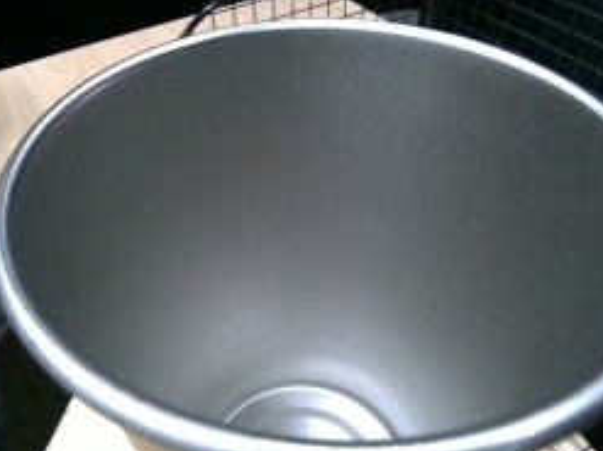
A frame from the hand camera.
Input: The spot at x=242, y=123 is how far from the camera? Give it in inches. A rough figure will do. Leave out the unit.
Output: 4
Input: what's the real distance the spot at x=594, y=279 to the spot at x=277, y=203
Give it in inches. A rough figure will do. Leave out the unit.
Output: 2
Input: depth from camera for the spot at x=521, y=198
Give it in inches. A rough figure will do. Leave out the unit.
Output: 3
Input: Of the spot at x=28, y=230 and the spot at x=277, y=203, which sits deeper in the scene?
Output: spot at x=277, y=203
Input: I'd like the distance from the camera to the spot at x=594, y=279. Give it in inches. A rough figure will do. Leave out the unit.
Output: 3
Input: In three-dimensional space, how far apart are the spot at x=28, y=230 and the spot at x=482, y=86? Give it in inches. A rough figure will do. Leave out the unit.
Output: 3
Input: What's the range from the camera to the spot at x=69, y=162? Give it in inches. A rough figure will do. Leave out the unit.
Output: 3
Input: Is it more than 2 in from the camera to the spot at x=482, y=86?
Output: yep
